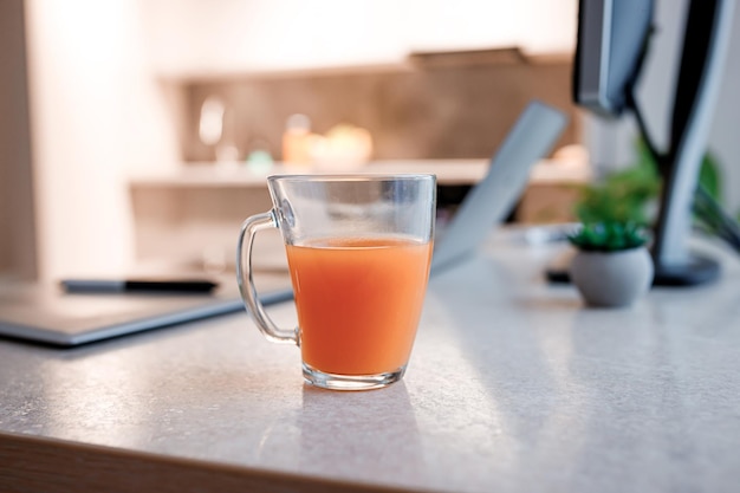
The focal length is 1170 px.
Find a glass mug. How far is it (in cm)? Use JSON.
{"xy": [348, 272], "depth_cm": 62.1}
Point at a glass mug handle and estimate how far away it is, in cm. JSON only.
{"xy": [250, 281], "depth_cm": 65.2}
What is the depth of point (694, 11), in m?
1.026
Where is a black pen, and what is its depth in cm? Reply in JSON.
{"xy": [137, 285], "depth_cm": 94.4}
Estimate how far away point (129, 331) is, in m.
0.782
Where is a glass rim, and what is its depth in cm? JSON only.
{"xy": [354, 177], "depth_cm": 60.5}
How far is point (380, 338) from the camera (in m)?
0.627
